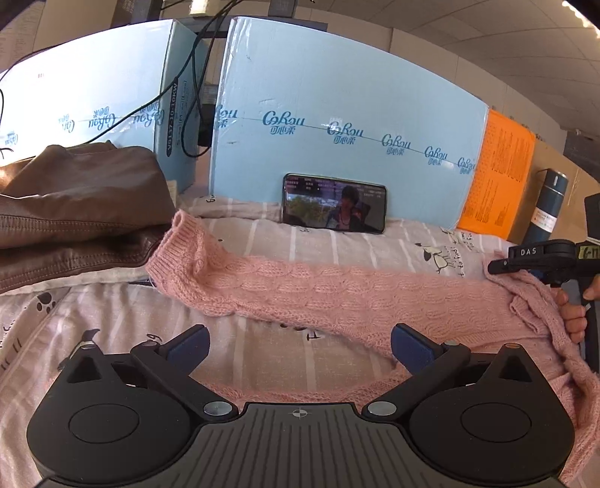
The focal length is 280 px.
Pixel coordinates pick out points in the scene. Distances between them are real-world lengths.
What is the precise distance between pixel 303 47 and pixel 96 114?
30.6cm

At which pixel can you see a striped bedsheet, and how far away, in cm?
(338, 240), 33.5 cm

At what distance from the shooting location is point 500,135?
0.463 meters

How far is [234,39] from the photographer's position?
10.21 inches

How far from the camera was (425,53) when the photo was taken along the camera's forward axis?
10.220 feet

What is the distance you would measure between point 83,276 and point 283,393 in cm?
18.1

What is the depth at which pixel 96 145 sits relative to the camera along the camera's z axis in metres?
0.270

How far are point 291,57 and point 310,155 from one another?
0.139 meters

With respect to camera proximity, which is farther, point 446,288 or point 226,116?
point 226,116

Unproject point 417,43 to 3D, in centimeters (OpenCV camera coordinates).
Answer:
(177.7, -326.8, 304.8)

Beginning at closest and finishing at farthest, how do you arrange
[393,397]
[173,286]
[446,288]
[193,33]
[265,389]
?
[393,397] → [265,389] → [173,286] → [446,288] → [193,33]

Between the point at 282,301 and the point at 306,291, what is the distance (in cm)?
2.6

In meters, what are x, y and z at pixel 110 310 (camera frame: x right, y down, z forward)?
(-0.143, 0.039, 0.173)

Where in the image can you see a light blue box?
[338, 113]

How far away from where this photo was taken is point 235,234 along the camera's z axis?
0.310 m

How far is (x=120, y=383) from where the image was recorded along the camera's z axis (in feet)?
0.202

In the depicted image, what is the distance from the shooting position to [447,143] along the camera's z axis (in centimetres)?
41.1

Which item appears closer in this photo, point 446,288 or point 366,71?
point 446,288

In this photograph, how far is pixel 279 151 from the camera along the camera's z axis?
351 mm

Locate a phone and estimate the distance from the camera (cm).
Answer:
(334,203), 38.9 cm
